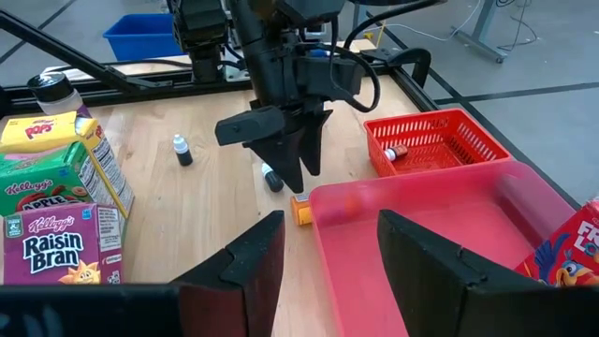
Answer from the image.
Estimate where the bottle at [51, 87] is relative to the camera in 3D, returning x, y, z in centimeters with axes x right, y down, z forward.
[-32.1, -10.6, 38.5]

